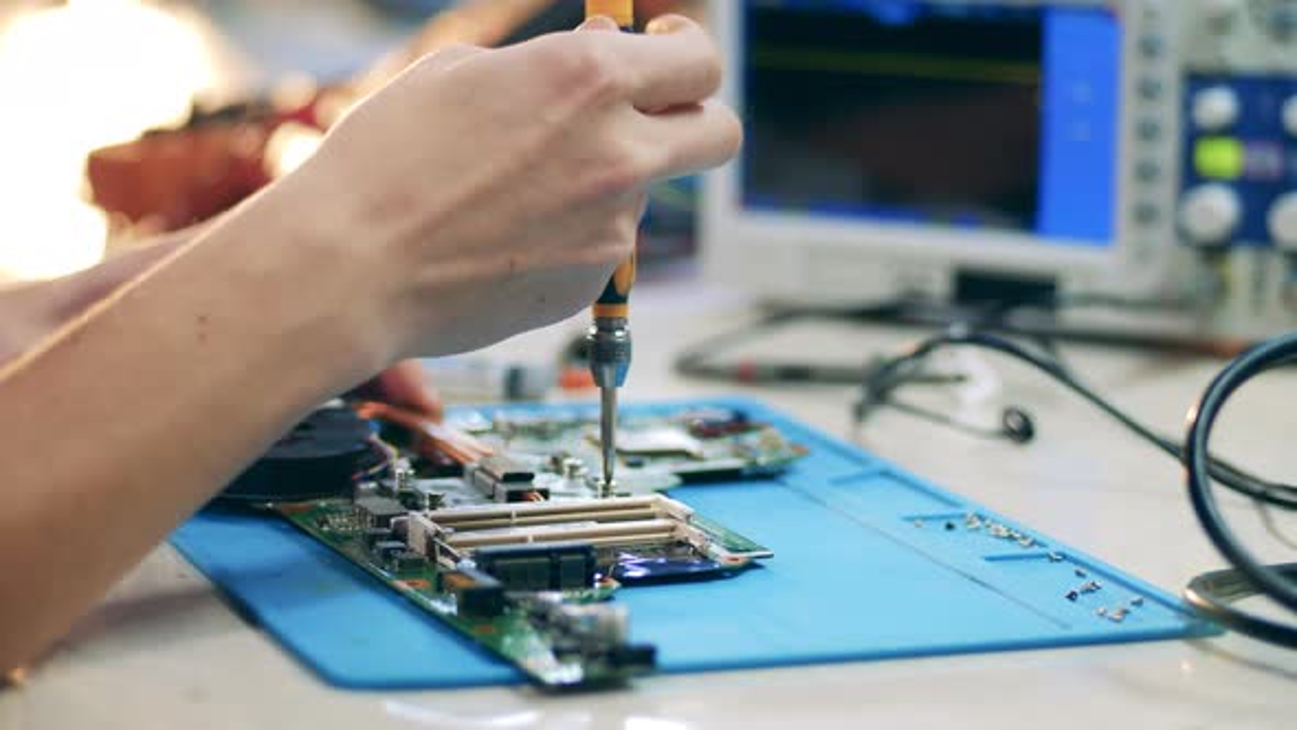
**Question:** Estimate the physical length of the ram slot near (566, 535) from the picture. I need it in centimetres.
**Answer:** close to 7.9 cm

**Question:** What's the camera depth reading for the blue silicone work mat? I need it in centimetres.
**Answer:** Close to 87.4 cm.

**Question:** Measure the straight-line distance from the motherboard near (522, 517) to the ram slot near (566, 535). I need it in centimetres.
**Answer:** I get 2.4 cm.

